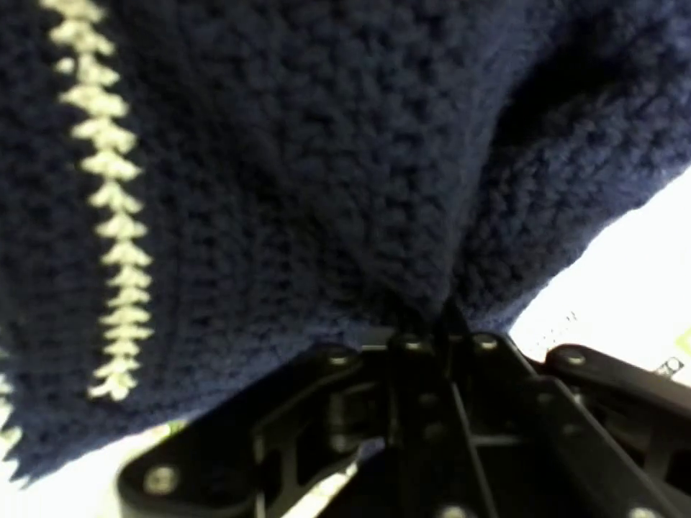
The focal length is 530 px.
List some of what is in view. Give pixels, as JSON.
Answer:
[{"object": "jersey", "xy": [302, 173]}]

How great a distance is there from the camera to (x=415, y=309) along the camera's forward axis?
0.14 meters

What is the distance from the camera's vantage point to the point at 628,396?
0.11 metres

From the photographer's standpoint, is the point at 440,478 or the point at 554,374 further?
the point at 554,374

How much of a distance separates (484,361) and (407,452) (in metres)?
0.04

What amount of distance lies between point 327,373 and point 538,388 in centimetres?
4.2

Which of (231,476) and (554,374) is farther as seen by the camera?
(554,374)

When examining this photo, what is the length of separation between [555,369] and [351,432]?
49 mm

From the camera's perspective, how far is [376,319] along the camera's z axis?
0.493ft

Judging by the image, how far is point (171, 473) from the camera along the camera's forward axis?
0.277 ft

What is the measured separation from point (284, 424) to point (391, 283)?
0.05m

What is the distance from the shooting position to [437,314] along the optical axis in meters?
0.14

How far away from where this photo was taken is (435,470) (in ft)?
0.26

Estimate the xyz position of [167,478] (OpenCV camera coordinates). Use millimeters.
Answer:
(-29, 35, 83)

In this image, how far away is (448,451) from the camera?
84 millimetres

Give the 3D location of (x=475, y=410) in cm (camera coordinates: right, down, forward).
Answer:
(3.0, 3.6, 12.5)

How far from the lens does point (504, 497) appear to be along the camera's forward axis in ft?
0.28
